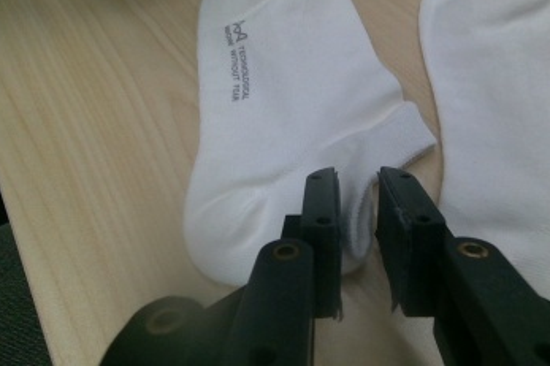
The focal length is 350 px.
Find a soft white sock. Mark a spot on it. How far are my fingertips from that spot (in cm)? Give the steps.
Where the fingertips would meet: pixel (354, 195), depth ≈ 11.2 cm
Soft white sock: pixel (306, 111), depth ≈ 13.7 cm
Ahead = object depth - fingertip depth = 13.7 - 11.2 = 2.5 cm
Right of the fingertips ≈ -1.7 cm
Down from the fingertips ≈ -3.2 cm
Total distance = sqrt(ahead^2 + right^2 + down^2) = sqrt(2.5^2 + (-1.7)^2 + (-3.2)^2) = 4.4 cm
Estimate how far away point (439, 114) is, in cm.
14.1
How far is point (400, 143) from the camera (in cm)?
11.7
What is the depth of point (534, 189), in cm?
12.1
